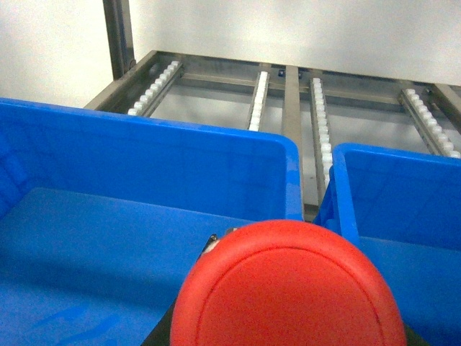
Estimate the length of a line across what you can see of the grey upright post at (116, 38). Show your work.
Real size: about 6.8 cm
Endpoints: (108, 40), (132, 37)
Size in the image = sqrt((132 - 108)^2 + (40 - 37)^2) = 24 px
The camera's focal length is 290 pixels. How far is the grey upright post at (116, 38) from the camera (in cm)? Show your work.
Depth = focal length * real size / size in the image = 290 * 6.8 / 24 = 82.2 cm
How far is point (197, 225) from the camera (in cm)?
44.5
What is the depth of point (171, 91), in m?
1.017
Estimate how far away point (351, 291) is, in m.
0.070
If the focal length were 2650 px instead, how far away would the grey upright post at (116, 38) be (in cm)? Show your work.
Depth = focal length * real size / size in the image = 2650 * 6.8 / 24 = 750.8 cm
